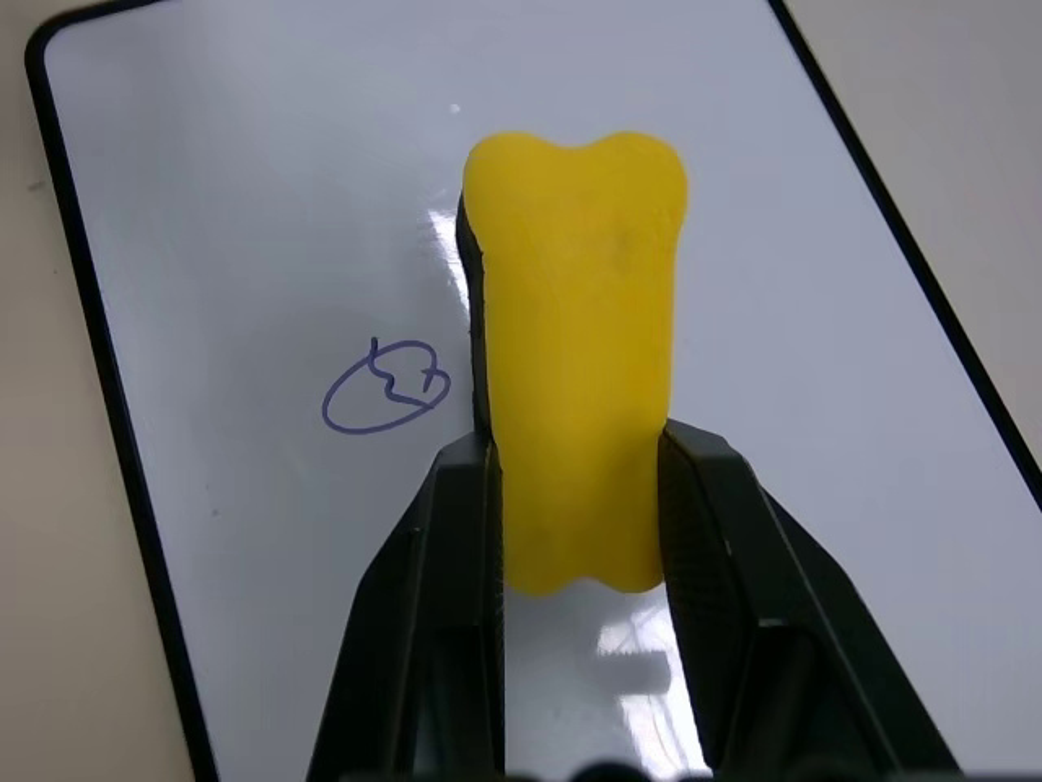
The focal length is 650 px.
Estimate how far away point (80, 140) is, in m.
0.157
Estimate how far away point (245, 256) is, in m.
0.154
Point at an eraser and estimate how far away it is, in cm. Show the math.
Pixel: (578, 408)
Edges: (573, 145), (573, 580)
Size in pixels = 580 − 145 = 435 px
True size ≈ 6.2 cm
Depth = focal length × true size / size in pixels = 650 × 6.2 / 435 = 9.3 cm
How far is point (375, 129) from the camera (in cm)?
16.3
